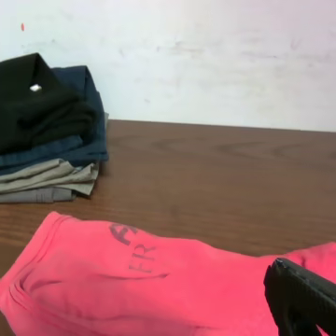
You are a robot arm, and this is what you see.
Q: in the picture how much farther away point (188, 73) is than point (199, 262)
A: roughly 261 millimetres
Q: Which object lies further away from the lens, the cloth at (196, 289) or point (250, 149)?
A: point (250, 149)
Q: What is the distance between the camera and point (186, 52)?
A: roughly 553 millimetres
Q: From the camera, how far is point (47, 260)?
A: roughly 273 millimetres
